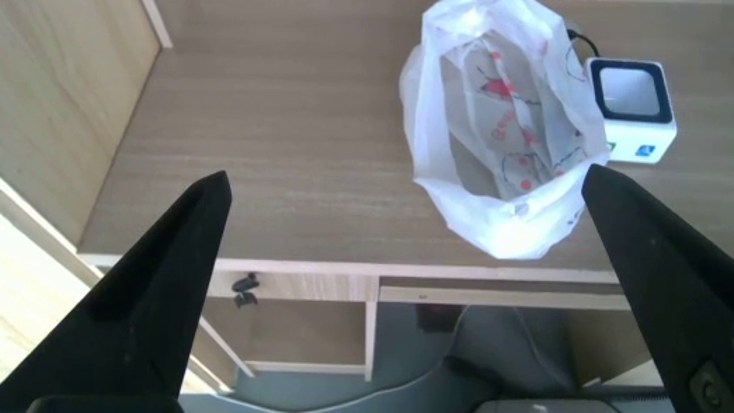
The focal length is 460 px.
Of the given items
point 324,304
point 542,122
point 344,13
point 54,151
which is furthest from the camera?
point 324,304

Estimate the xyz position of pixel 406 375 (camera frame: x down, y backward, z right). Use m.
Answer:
(0.395, -1.088, 0.090)

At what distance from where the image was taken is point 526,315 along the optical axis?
117.0cm

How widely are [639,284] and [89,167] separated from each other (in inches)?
20.98

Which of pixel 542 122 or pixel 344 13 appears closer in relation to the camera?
pixel 542 122

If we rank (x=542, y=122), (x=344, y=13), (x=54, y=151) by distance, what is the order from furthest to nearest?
1. (x=344, y=13)
2. (x=542, y=122)
3. (x=54, y=151)

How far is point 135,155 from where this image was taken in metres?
0.54

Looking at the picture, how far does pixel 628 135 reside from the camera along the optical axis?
52.3 centimetres

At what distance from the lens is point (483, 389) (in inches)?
42.31

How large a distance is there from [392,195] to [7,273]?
16.50 inches

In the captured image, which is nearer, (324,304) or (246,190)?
(246,190)

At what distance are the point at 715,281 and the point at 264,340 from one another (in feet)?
3.35

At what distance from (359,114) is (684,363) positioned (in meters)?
0.52

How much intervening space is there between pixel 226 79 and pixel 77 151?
0.21m

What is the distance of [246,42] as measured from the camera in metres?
0.66

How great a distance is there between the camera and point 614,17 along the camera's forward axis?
71.0 cm

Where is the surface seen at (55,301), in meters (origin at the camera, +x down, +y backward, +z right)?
(0.114, -0.554, -0.376)

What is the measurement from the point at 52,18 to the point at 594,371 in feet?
3.65

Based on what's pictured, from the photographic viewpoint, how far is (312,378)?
1.08 m

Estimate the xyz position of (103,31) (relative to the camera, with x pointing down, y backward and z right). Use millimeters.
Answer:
(-194, -510, -293)

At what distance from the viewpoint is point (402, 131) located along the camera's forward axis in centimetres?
57.5

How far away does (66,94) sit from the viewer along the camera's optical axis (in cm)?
45.3
